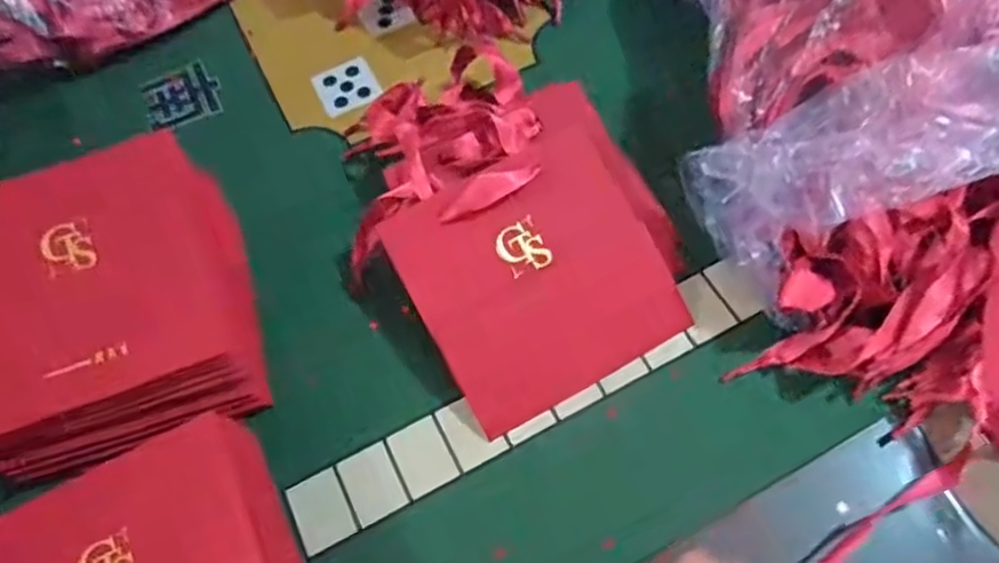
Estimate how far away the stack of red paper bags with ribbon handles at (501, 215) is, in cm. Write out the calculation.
Endpoints: (395, 85), (594, 384)
Real size ≈ 22.5 cm
Size in pixels = sqrt((594 - 395)^2 + (384 - 85)^2) = 359 px
Focal length ≈ 700 px
Depth = focal length * real size / size in pixels = 700 * 22.5 / 359 = 43.9 cm
